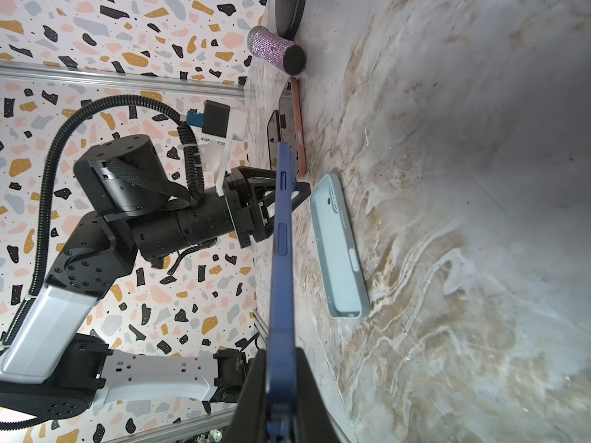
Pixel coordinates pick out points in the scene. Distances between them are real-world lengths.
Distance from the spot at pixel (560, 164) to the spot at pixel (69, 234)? approx. 99.1 cm
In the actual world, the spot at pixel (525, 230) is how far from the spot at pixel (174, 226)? approx. 27.7 cm
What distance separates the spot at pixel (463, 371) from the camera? approx. 16.0 cm
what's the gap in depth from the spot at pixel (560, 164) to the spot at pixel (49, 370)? approx. 19.1 cm
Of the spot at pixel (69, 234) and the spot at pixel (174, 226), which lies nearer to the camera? the spot at pixel (174, 226)
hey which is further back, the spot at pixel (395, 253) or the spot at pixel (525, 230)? the spot at pixel (395, 253)
